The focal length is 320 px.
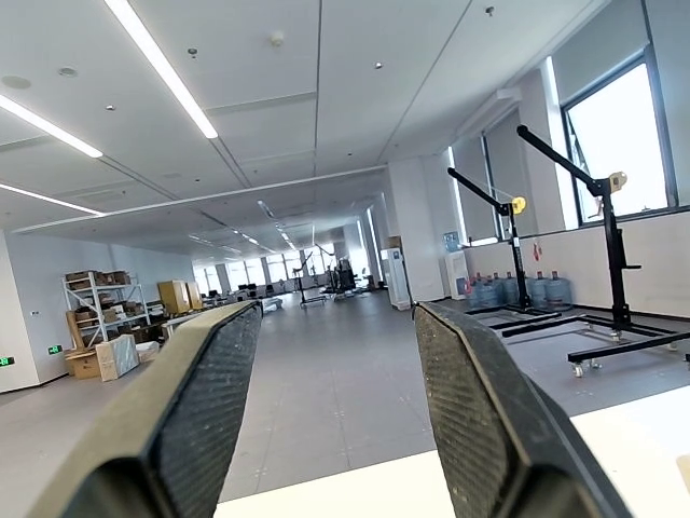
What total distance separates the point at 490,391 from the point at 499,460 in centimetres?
1.1

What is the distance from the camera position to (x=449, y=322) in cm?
7.6

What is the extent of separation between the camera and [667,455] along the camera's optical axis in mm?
387

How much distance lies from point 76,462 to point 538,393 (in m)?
0.075

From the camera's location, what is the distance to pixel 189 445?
6.1 cm

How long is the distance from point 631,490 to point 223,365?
485mm

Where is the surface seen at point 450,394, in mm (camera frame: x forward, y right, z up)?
(75, 24, -26)

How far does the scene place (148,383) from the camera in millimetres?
60

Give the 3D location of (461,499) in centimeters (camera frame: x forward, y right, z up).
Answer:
(7.0, 2.5, -4.6)

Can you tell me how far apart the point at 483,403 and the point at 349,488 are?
0.469 meters

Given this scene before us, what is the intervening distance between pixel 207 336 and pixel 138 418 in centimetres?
2.0

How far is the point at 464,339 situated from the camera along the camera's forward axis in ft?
0.230

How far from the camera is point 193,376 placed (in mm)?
63

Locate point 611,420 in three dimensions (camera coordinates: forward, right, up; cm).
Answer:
(47.9, 39.2, -20.2)

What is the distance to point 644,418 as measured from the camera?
0.467m

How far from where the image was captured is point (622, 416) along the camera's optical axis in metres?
0.483

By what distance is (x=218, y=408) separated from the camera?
7.2cm

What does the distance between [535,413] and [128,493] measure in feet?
0.219
